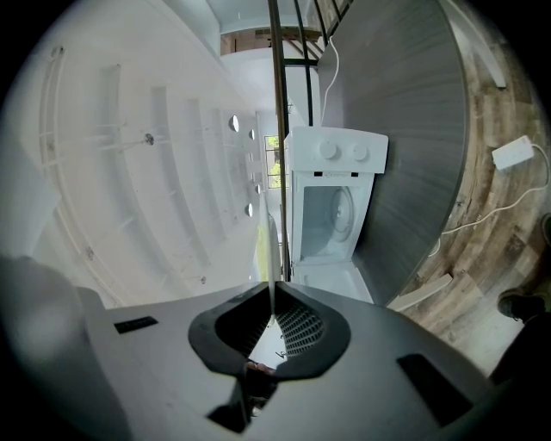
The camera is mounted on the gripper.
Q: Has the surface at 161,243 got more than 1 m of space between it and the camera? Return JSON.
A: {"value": true}
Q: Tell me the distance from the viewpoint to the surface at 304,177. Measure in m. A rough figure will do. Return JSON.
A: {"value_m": 0.3}
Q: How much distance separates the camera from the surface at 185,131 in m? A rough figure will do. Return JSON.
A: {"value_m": 3.0}
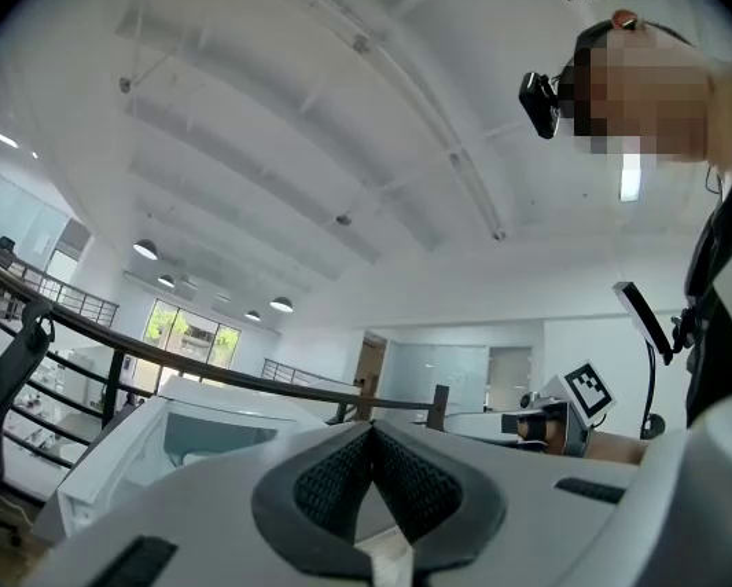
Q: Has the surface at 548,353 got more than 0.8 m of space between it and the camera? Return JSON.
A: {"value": true}
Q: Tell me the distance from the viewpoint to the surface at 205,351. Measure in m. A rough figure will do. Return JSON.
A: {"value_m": 5.6}
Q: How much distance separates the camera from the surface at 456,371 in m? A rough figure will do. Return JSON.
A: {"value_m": 4.5}
